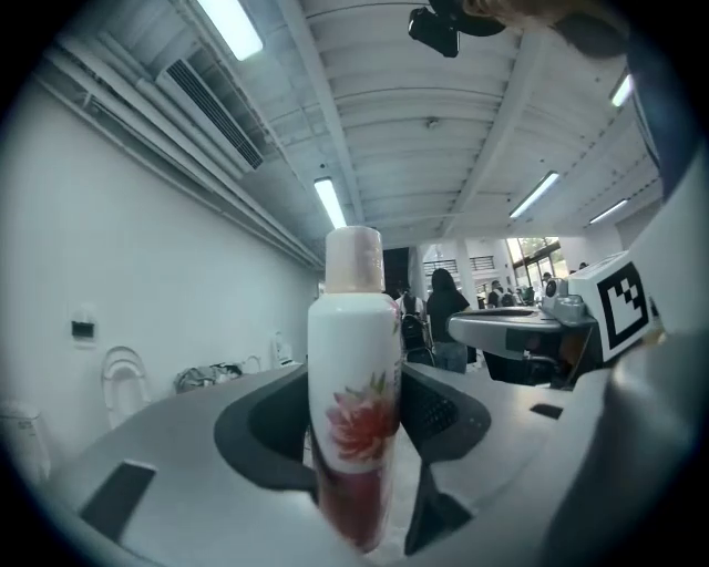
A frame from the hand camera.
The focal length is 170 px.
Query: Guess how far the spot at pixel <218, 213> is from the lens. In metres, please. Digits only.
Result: 1.74
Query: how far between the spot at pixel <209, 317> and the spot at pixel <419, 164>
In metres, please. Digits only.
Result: 3.12
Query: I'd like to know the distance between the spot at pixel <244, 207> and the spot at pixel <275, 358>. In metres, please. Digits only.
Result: 2.30
